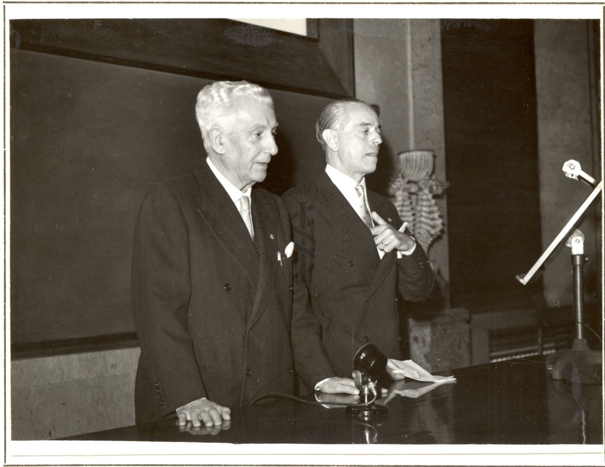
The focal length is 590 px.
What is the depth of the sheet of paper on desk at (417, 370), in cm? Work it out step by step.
Edges: (387, 363), (454, 381)
Physical size across the view ≈ 24.1 cm
Apparent size = √((454 − 387)² + (381 − 363)²) = 69 px
Distance = focal length × physical size ÷ apparent size = 590 × 24.1 ÷ 69 = 206.1 cm
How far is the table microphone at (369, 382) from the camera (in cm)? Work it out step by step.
Edges: (375, 345), (364, 420)
Physical size across the view ≈ 20.8 cm
Apparent size = √((375 − 364)² + (420 − 345)²) = 76 px
Distance = focal length × physical size ÷ apparent size = 590 × 20.8 ÷ 76 = 161.5 cm
